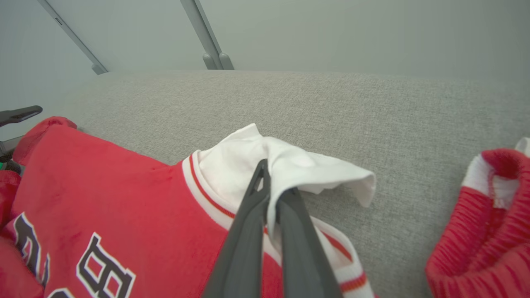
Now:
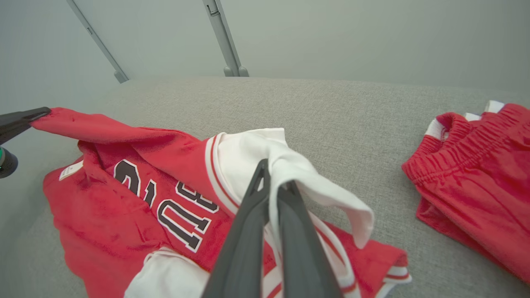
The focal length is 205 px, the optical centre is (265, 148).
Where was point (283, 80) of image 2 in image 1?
[253, 78]
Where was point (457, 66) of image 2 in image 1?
[479, 47]
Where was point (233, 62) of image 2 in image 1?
[213, 48]
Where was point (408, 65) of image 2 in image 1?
[418, 46]
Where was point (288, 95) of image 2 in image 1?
[256, 102]
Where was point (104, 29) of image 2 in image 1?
[73, 18]
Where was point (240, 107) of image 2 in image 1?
[192, 121]
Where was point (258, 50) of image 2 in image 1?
[239, 33]
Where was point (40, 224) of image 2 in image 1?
out of view
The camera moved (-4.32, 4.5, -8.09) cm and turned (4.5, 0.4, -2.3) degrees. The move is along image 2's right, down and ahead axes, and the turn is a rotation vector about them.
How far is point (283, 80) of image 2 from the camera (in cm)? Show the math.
Match in image 1: (253, 78)
Lens distortion: small
With the camera's turn undone = (253, 78) rotated by (-4.5, -0.4, 2.3) degrees = (254, 95)
Disparity in x = 254 - 283 = -29 px
Pixels from centre = 254 - 265 = -11 px
Depth = (focal length * move right - pixels from centre * move ahead) / disparity = (205 * (-4.32) - (-11) * (-8.09)) / (-29) = (-885.6 - 88.99) / (-29) = -974.59 / (-29) = 33.6 cm
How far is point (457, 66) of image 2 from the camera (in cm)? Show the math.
Match in image 1: (479, 47)
Lens distortion: too large to triangulate
Depth: about 43.6 cm
